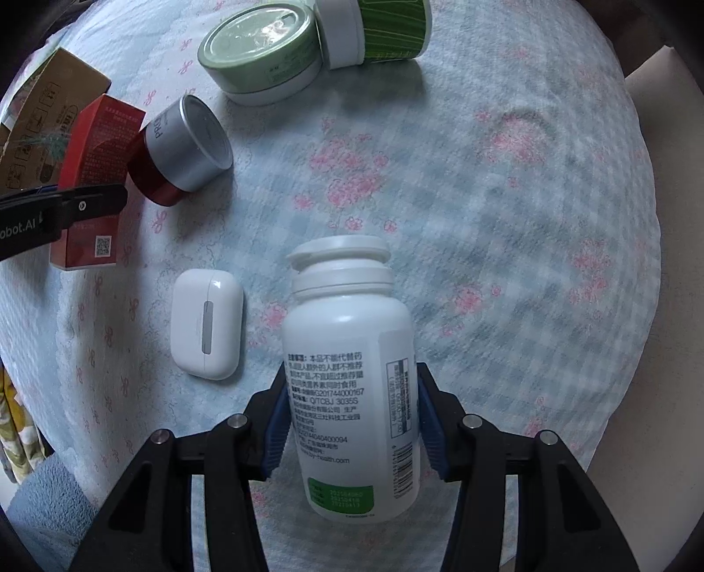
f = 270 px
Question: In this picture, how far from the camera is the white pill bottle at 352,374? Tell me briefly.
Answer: The white pill bottle at 352,374 is at a depth of 8.0 centimetres.

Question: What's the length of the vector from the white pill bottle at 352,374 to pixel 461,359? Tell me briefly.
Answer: Going straight from the white pill bottle at 352,374 to pixel 461,359 covers 8.1 centimetres.

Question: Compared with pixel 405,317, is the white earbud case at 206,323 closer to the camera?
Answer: Nope

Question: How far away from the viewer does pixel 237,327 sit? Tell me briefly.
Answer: Looking through the camera, pixel 237,327 is about 12.8 centimetres away.

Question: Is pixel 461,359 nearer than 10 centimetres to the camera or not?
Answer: Nope

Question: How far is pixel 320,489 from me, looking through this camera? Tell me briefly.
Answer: The depth of pixel 320,489 is 8.2 centimetres.

